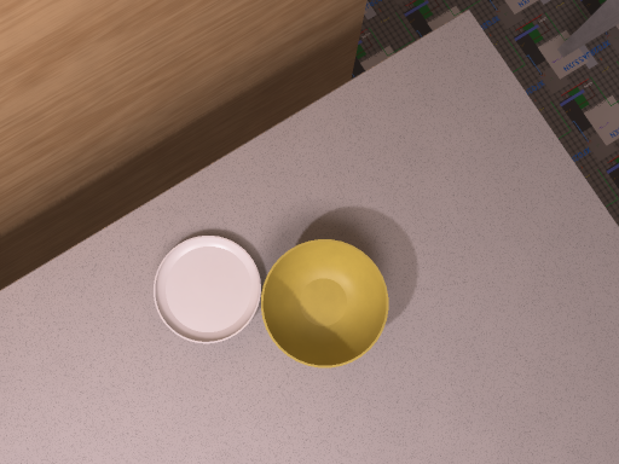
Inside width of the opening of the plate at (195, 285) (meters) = 0.15 m
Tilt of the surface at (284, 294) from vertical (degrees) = 45°
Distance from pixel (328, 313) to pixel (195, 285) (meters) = 0.20 m
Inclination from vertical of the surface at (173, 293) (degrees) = 90°
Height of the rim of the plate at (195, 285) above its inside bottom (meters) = 0.01 m
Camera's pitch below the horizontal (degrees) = 84°
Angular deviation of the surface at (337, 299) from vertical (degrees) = 90°
